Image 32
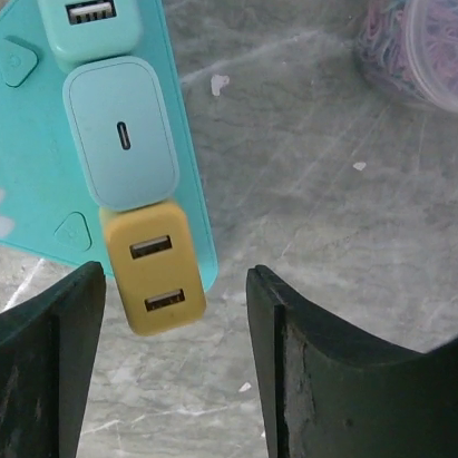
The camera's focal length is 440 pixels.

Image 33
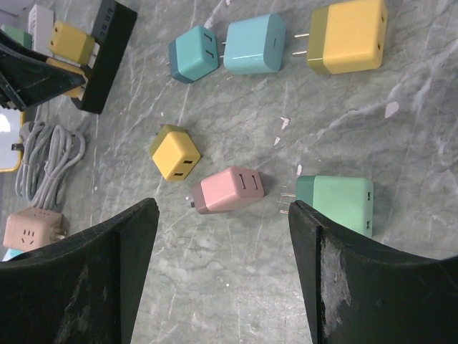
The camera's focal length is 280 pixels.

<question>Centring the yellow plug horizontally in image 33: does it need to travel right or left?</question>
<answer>Left.</answer>
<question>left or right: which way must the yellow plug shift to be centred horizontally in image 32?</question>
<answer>Right.</answer>
